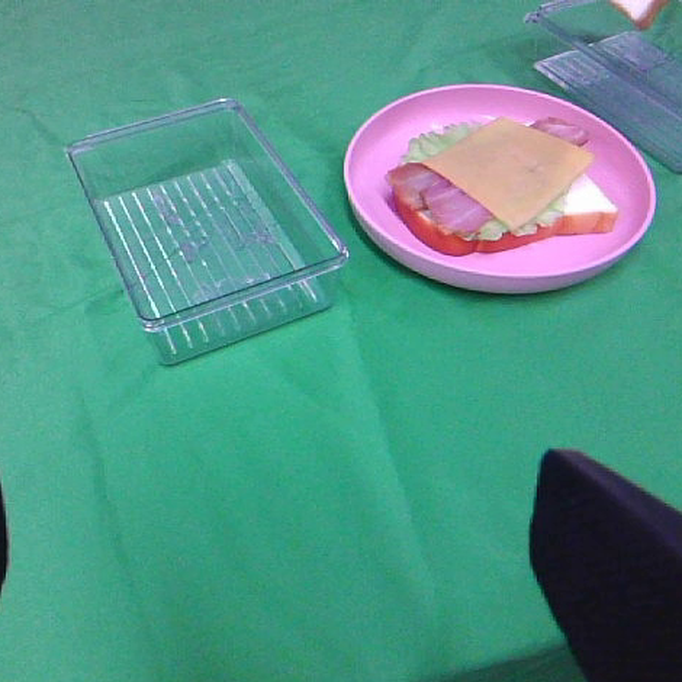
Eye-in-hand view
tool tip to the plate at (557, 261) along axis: 36 centimeters
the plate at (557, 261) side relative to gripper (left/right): right
